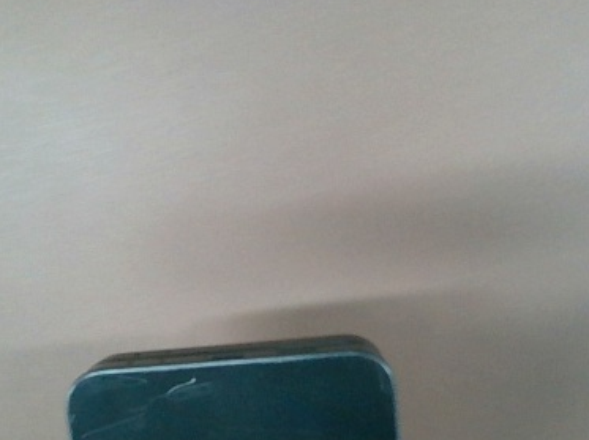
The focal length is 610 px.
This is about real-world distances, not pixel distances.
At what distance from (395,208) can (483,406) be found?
0.084m

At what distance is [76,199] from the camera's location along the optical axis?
223 millimetres

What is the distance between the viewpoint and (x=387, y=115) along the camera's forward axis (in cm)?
22.3

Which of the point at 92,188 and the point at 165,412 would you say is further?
the point at 92,188

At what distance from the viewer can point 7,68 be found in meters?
0.220

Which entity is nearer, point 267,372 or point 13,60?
point 267,372

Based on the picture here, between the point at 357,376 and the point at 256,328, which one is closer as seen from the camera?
the point at 357,376

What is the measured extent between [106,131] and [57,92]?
0.022 meters

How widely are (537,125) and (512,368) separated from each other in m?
0.091

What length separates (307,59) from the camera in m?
0.222

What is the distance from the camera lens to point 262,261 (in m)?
0.226

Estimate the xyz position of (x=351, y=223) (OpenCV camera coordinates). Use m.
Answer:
(0.021, 0.001, 0.225)

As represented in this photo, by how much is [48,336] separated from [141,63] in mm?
106

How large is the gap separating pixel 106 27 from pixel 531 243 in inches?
6.75

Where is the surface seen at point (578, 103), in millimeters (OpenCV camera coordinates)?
(102, -42, 224)

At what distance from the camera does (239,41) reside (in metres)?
0.221

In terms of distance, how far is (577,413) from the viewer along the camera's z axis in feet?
0.759

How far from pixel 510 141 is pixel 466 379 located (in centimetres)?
9.1

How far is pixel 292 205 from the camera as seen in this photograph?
0.225 meters

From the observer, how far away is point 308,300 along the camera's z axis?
22.7cm

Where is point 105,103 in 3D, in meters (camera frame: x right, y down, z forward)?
(-0.067, -0.041, 0.221)
